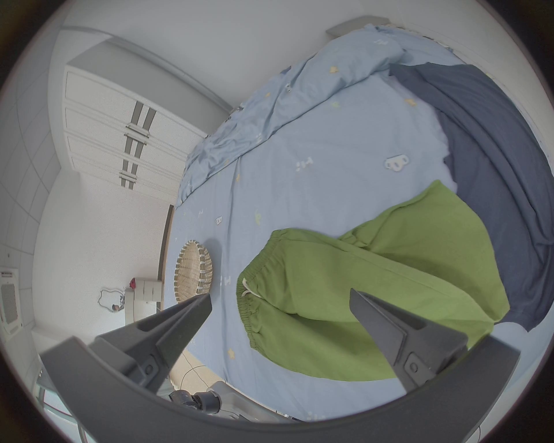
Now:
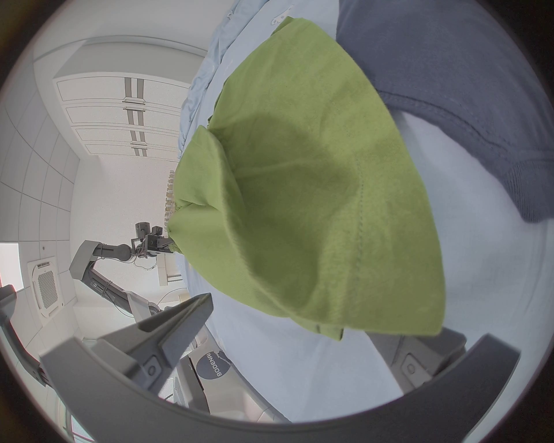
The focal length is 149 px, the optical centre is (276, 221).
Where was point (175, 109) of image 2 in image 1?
[179, 152]
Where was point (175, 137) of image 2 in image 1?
[169, 178]
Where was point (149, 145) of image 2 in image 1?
[138, 180]
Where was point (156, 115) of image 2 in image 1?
[156, 153]
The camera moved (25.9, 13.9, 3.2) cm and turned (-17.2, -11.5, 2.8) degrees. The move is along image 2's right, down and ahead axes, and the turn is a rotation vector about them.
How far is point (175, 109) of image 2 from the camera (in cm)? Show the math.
Same point in image 1: (179, 152)
Lens distortion: too large to triangulate
Depth: about 107.2 cm
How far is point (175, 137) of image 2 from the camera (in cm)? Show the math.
Same point in image 1: (169, 178)
Lens distortion: too large to triangulate
Depth: about 148.2 cm
